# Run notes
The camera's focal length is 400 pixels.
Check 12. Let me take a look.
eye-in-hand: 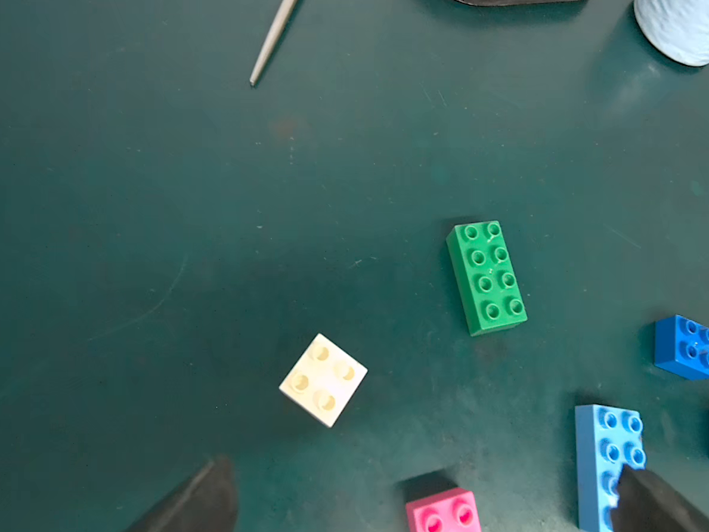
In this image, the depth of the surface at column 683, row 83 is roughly 0.34 metres.
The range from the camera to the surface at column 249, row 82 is 0.29 metres.
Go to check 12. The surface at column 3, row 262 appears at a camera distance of 0.23 metres.
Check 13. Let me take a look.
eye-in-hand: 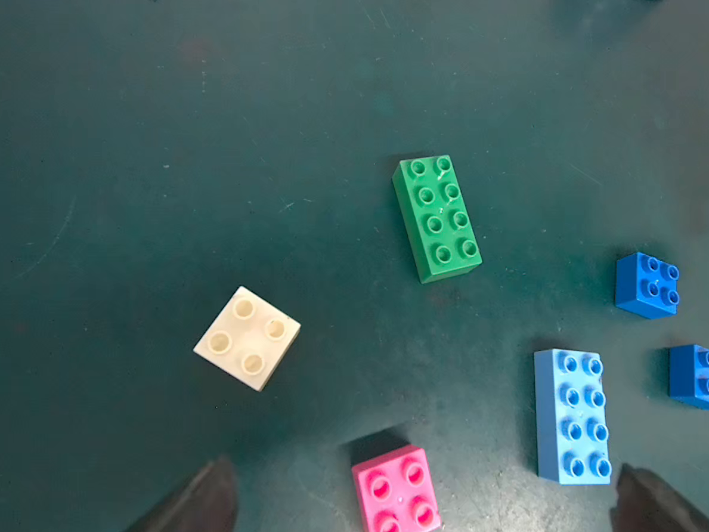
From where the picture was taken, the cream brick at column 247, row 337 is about 0.18 metres away.
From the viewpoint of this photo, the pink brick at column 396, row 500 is 0.17 metres away.
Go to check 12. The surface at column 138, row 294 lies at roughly 0.23 metres from the camera.
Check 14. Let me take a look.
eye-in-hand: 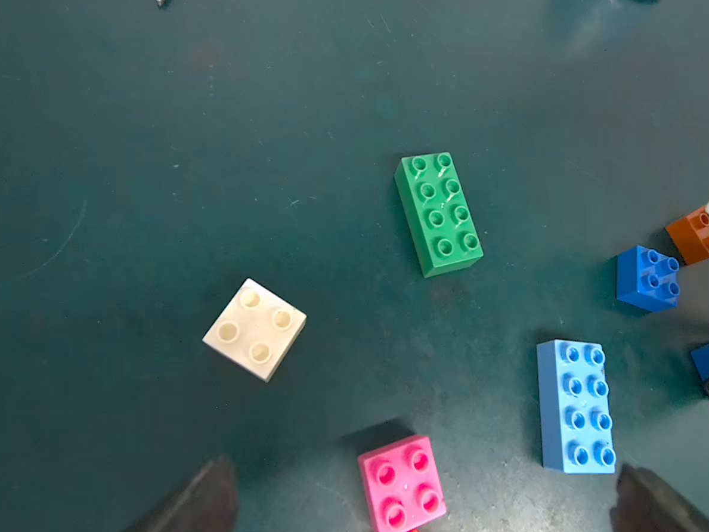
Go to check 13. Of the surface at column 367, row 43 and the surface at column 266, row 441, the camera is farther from the surface at column 367, row 43.
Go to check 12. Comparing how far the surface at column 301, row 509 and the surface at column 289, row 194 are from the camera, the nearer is the surface at column 301, row 509.
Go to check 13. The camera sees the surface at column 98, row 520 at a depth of 0.18 metres.
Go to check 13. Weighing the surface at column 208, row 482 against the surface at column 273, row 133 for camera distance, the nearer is the surface at column 208, row 482.
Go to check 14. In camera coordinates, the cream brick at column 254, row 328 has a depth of 0.19 metres.
